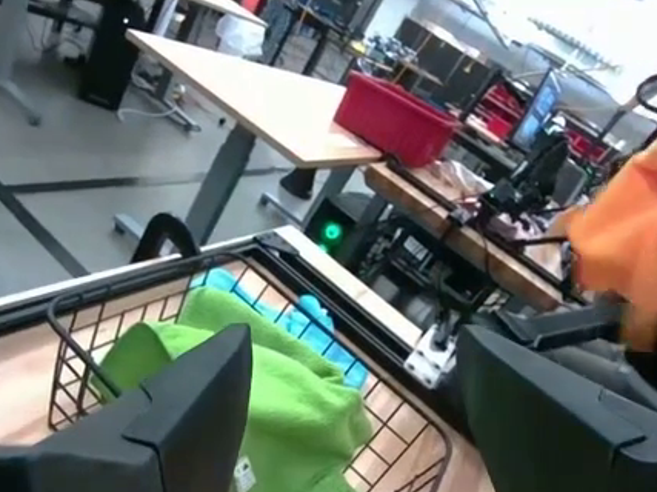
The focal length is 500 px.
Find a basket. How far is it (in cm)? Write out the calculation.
Pixel: (382, 113)
Endpoints: (346, 92), (442, 150)
Span in the image = sqrt((442 - 346)**2 + (150 - 92)**2) = 112 px
Real span ~ 47.9 cm
Distance from the camera = focal length * real span / span in the image = 500 * 47.9 / 112 = 213.8 cm
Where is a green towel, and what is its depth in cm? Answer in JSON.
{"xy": [306, 431], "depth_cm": 36.3}
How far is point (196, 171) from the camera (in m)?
3.168
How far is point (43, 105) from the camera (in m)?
2.832
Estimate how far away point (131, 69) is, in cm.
316.6
